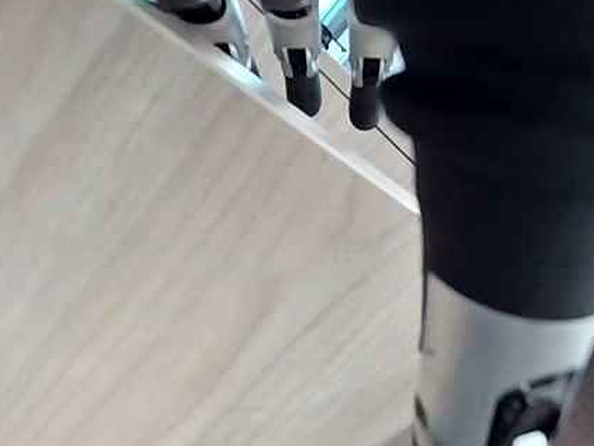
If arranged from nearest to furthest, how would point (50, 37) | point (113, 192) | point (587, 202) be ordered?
point (587, 202)
point (50, 37)
point (113, 192)

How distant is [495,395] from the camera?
2.53 inches

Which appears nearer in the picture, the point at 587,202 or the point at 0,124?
the point at 587,202

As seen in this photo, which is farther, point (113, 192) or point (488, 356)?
point (113, 192)

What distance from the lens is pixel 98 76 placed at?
9.2cm

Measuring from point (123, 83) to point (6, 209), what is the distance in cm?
3.7

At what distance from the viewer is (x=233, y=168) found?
11.5 centimetres

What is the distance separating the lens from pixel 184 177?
10.9cm

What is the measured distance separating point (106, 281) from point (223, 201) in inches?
1.40

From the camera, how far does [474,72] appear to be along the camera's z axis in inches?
1.82

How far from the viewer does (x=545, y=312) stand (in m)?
0.06

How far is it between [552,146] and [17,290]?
0.12 meters

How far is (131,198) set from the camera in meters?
0.11

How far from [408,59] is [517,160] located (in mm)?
19

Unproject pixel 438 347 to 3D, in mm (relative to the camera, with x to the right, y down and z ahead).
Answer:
(24, 21, 70)

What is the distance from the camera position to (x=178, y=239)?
11.8 cm

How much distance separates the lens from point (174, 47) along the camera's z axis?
9.7cm

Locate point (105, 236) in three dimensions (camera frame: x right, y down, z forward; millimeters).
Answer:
(-45, 3, 111)

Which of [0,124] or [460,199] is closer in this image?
[460,199]

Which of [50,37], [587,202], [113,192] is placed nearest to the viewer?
[587,202]

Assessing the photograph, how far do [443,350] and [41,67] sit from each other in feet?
0.29

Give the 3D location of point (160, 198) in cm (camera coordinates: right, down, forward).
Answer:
(-3.2, -0.6, 10.9)

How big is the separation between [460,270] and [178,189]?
0.07m
